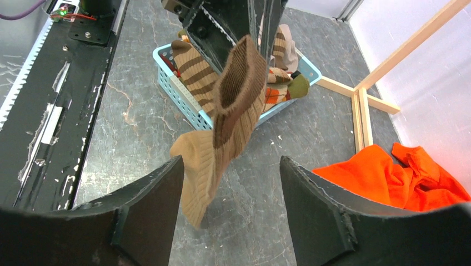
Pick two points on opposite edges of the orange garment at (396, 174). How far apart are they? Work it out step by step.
Actual span ~ 27.5 cm
Edges: (336, 163), (462, 187)
Span in pixels = sqrt((462 - 336)**2 + (187 - 163)**2) = 128 px
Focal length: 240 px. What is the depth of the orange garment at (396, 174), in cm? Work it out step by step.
Depth = focal length * actual span / span in pixels = 240 * 27.5 / 128 = 51.6 cm
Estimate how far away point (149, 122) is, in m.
0.44
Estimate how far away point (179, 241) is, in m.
0.36
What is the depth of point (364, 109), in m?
0.57
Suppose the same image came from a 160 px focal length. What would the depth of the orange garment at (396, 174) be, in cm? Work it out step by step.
Depth = focal length * actual span / span in pixels = 160 * 27.5 / 128 = 34.4 cm
